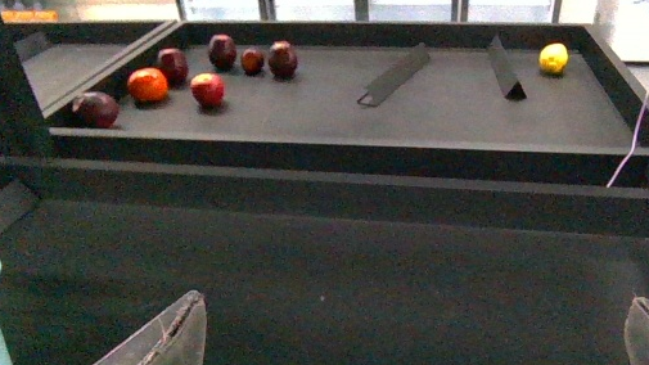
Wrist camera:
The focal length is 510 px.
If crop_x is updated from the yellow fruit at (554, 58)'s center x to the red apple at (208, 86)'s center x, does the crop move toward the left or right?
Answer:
Left
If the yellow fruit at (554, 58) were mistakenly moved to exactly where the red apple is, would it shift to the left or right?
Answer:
Left
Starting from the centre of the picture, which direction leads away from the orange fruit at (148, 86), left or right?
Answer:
Right
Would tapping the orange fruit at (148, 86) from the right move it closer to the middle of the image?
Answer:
No
